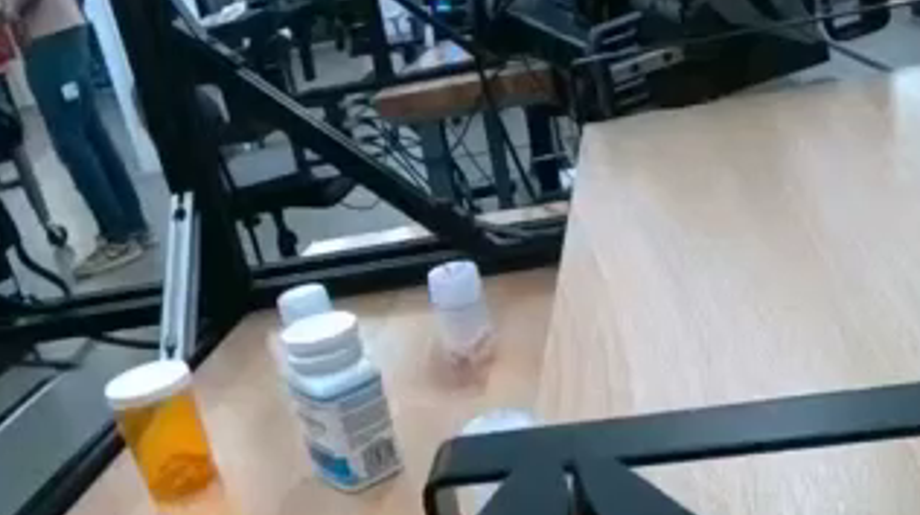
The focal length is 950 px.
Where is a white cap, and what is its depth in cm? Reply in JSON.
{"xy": [158, 379], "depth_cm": 50.3}
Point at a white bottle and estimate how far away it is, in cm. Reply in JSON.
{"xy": [339, 397], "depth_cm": 46.7}
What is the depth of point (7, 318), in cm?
84.2
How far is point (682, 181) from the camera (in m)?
0.36
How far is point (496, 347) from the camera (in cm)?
63.0
